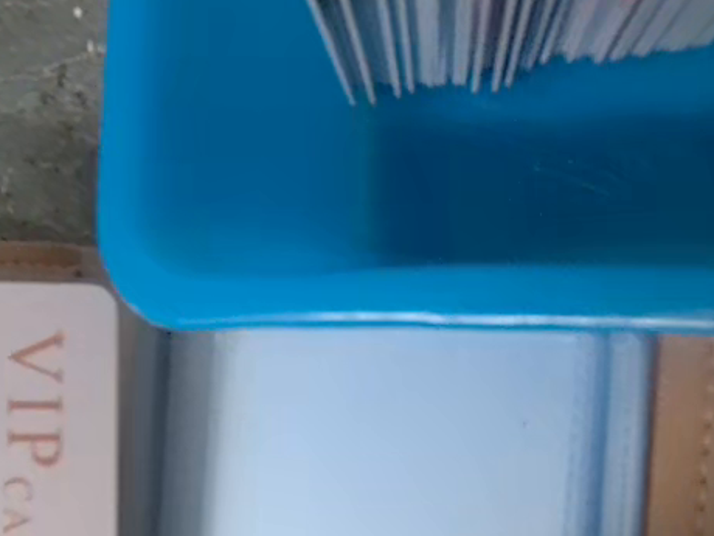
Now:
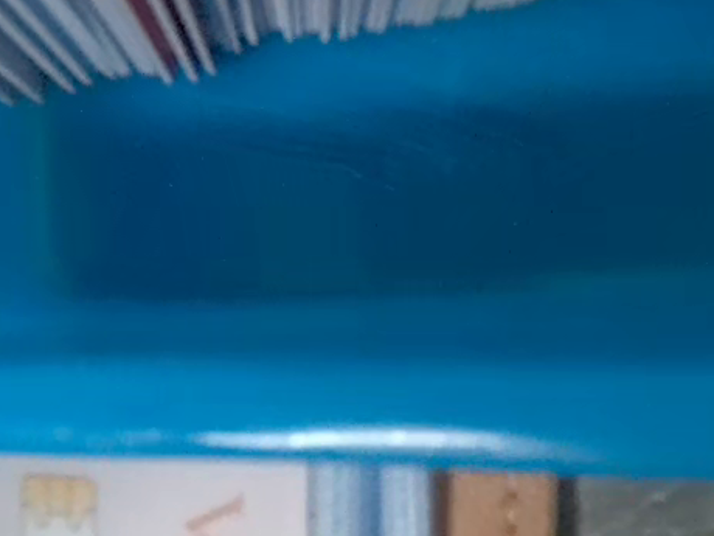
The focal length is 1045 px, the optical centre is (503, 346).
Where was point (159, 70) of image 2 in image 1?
[470, 82]
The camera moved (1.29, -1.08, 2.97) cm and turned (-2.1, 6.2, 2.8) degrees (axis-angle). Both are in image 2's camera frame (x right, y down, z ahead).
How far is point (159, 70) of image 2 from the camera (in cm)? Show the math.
In image 1: (470, 82)
Lens distortion: small, but non-square pixels can throw off triangulation
Estimated depth ≈ 10.1 cm
